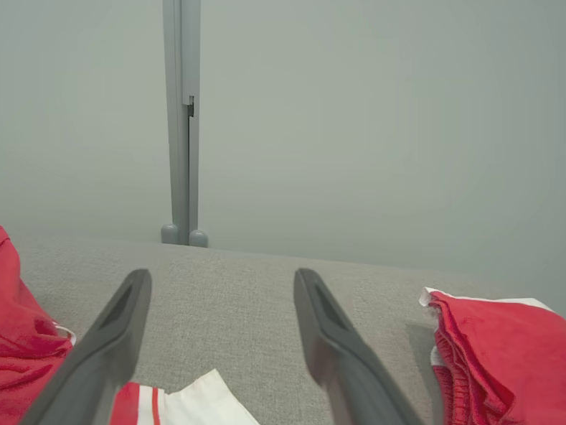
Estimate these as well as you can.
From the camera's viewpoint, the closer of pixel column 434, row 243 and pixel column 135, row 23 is pixel column 135, row 23.
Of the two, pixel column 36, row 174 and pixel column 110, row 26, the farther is pixel column 36, row 174.
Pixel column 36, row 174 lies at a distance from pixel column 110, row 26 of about 345 millimeters.
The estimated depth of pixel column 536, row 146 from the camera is 670 millimeters.
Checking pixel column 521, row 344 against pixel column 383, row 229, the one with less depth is pixel column 521, row 344.
